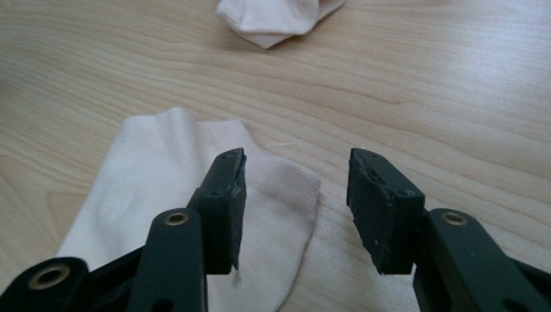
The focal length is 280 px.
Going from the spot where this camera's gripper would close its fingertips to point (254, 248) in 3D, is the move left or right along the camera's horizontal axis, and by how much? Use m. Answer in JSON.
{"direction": "left", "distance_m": 0.017}

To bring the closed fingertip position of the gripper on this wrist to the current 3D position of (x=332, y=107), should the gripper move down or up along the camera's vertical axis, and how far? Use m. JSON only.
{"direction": "up", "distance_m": 0.033}

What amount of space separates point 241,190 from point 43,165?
5.87 inches

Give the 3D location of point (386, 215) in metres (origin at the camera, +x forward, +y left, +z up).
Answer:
(0.071, -0.028, -0.015)

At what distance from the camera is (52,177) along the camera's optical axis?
0.159m

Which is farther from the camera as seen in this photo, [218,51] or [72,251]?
[218,51]

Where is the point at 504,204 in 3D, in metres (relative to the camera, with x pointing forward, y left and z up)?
(0.114, -0.094, -0.020)

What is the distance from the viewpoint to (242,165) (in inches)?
3.55

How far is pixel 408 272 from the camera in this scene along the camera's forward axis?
0.076 m

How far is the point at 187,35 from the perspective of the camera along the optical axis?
0.687 feet

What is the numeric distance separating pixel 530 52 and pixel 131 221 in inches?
8.84

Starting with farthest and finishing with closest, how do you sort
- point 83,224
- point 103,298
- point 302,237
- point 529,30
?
point 529,30
point 83,224
point 302,237
point 103,298

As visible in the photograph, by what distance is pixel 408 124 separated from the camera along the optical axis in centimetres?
14.1

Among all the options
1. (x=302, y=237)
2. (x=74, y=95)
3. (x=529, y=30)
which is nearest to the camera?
(x=302, y=237)

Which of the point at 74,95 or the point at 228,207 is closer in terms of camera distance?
the point at 228,207

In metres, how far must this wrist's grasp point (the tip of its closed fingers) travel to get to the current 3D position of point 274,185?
0.018

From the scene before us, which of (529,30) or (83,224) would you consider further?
(529,30)

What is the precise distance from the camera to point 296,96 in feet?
0.529

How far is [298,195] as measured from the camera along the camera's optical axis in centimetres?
12.2

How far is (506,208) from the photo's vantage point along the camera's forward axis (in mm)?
113

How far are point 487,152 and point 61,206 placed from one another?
21.1cm

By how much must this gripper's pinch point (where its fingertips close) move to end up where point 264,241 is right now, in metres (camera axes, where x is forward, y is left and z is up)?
(0.004, 0.013, -0.029)

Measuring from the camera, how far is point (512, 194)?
116 mm

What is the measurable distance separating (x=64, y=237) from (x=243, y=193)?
0.108 meters

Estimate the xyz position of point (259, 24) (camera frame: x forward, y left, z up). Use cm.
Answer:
(17.6, 1.0, 8.2)

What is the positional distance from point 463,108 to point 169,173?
0.498ft
